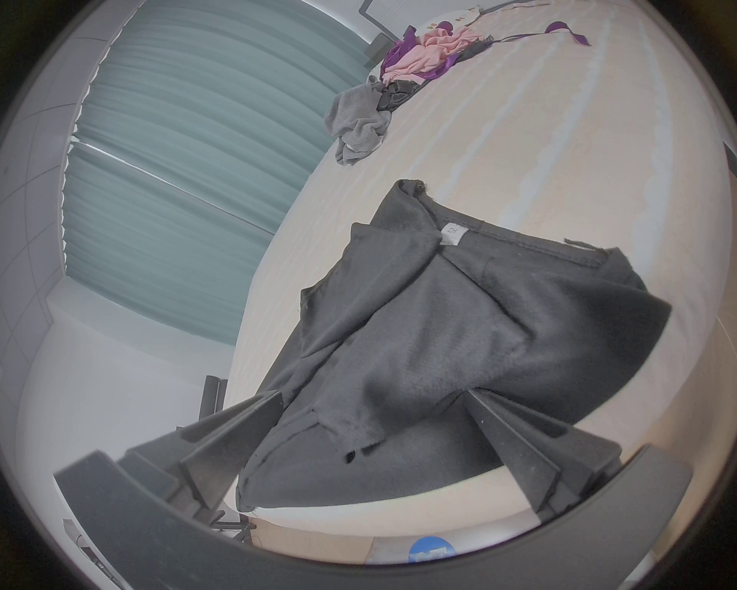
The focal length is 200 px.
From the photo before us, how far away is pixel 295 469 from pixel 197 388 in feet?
7.902

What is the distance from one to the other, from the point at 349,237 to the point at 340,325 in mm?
139

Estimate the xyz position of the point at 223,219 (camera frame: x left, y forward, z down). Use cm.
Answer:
(118.9, 135.3, -61.9)

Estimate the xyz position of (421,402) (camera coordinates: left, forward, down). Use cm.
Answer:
(-2.7, 9.2, 5.4)

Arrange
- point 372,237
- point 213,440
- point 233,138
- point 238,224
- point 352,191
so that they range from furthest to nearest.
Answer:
point 238,224 > point 233,138 > point 352,191 > point 372,237 > point 213,440

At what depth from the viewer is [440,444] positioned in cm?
8.0

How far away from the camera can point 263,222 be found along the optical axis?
1.488 metres

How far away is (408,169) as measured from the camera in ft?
0.709

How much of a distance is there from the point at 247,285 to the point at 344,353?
201.9cm

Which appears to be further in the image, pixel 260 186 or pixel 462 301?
pixel 260 186

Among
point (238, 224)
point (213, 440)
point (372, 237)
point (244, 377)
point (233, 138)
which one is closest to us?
point (213, 440)

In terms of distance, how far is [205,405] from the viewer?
60.27 inches

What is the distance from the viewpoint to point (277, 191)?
4.521ft

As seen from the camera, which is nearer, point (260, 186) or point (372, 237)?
point (372, 237)

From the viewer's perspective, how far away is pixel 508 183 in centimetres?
11.1

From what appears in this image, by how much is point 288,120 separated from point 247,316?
1363 mm

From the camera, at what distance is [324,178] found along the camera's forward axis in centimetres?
64.2

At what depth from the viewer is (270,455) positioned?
20.6cm

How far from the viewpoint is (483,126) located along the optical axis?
142 mm

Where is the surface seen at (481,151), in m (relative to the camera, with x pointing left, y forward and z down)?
(-0.101, 0.137, -0.127)

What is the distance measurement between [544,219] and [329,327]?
187mm

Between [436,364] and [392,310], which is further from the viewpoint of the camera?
[392,310]

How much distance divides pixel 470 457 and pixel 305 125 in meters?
1.748
